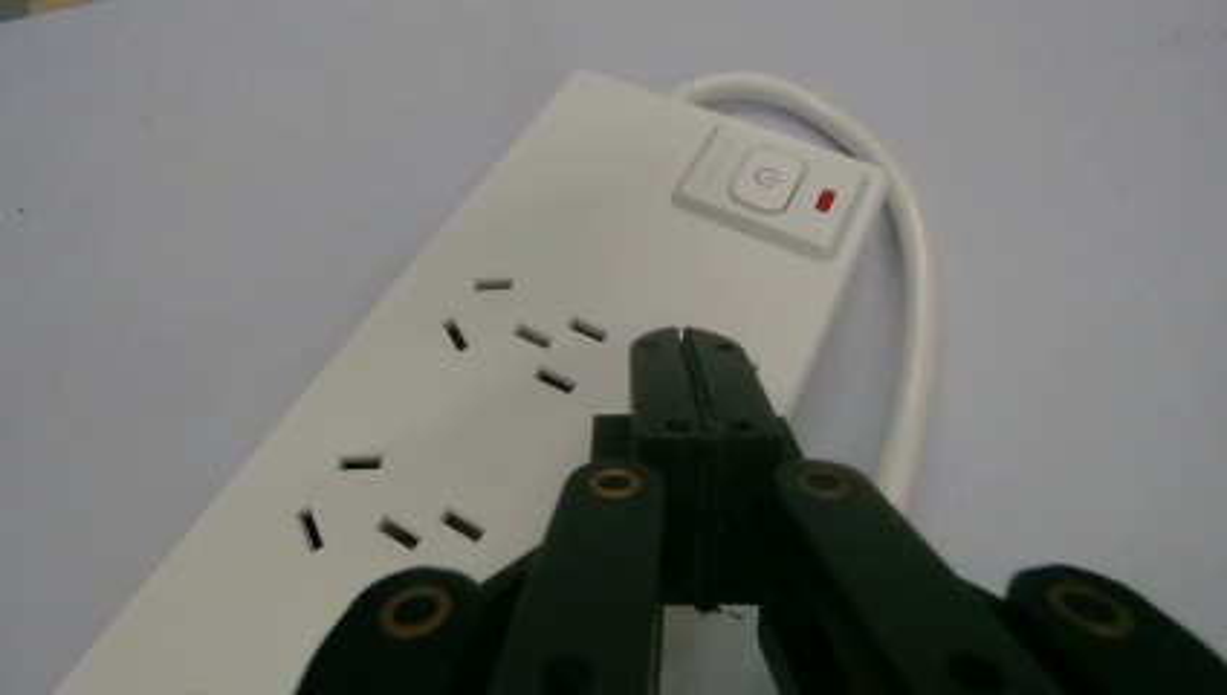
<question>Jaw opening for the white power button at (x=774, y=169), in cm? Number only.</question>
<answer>1.3</answer>
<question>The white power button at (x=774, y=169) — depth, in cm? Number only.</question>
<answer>14.4</answer>
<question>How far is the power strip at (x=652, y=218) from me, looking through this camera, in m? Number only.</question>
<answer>0.141</answer>
